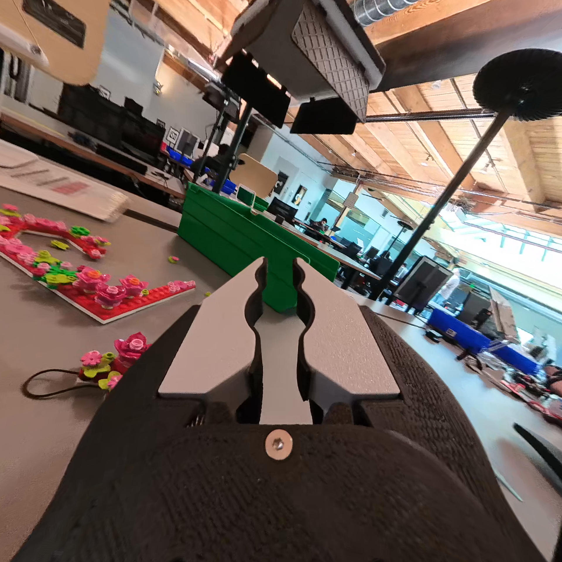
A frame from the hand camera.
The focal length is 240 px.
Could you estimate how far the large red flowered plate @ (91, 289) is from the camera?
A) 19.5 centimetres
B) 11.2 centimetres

A)

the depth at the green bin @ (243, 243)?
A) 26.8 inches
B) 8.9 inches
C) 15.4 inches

C)

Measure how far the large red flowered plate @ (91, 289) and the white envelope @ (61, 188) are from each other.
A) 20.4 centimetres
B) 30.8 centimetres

B)

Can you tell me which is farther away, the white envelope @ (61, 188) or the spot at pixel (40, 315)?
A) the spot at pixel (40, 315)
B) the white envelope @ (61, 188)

B)

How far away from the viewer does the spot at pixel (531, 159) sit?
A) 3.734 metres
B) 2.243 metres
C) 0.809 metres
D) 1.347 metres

A)

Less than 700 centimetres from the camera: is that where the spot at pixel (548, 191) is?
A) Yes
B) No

A)

